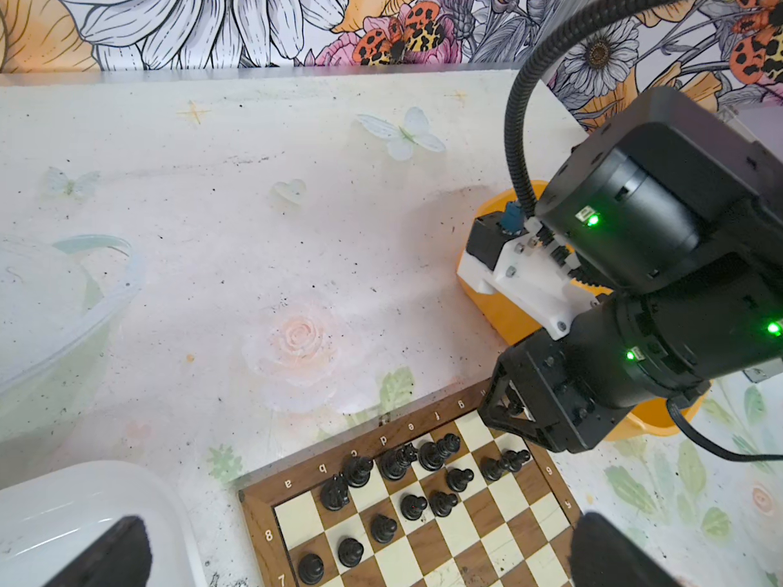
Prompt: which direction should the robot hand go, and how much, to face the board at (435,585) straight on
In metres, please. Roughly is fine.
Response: Right 0.05 m; down 0.20 m.

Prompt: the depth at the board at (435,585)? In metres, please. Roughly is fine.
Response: 0.29 m.

